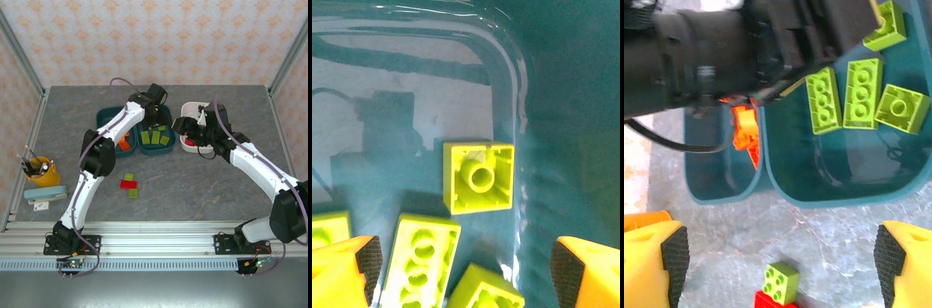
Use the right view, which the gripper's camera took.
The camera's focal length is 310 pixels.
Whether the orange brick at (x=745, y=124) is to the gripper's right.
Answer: no
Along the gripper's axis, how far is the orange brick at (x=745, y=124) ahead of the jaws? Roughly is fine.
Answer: 28 centimeters
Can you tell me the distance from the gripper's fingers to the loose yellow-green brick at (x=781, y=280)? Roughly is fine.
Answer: 27 centimeters
